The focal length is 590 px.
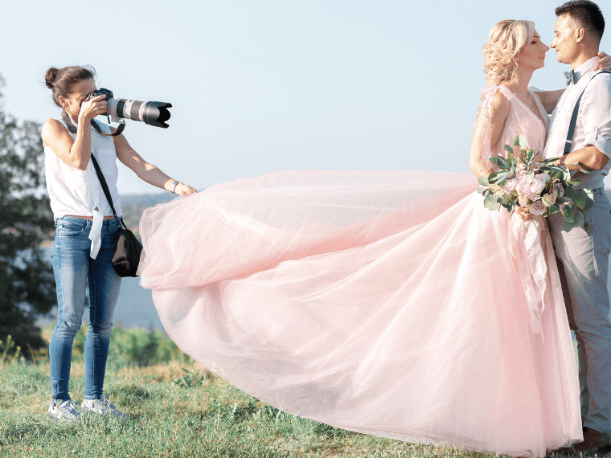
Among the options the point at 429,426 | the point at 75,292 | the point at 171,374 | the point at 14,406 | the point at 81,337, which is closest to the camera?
the point at 429,426

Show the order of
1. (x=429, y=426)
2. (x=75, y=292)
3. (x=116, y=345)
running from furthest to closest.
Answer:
(x=116, y=345)
(x=75, y=292)
(x=429, y=426)

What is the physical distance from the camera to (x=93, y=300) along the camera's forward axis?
3799 mm

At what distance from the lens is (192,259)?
3.66 m

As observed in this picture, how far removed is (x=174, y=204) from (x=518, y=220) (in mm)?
2153

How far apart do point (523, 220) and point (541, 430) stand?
3.62ft

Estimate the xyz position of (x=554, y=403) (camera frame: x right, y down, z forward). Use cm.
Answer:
(132, 92, 313)

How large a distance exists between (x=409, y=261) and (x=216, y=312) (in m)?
1.23

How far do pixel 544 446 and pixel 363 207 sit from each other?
1635 millimetres

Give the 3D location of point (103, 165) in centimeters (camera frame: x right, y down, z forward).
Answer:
(-131, -41, 376)

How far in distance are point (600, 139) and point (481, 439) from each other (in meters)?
1.74

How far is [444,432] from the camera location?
3.09 m

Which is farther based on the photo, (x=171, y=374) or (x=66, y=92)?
(x=171, y=374)

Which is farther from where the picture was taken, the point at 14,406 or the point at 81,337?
the point at 81,337

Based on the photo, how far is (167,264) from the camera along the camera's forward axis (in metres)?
3.70

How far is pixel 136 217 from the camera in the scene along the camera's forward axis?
3.92 m

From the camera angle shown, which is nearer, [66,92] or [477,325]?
[477,325]

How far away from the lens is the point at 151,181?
408 cm

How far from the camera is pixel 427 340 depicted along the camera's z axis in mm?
3200

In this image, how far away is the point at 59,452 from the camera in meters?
3.15

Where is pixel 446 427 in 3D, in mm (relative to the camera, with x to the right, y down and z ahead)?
(735, 1037, 3077)

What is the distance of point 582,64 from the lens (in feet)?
11.3

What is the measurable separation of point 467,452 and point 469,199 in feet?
4.77
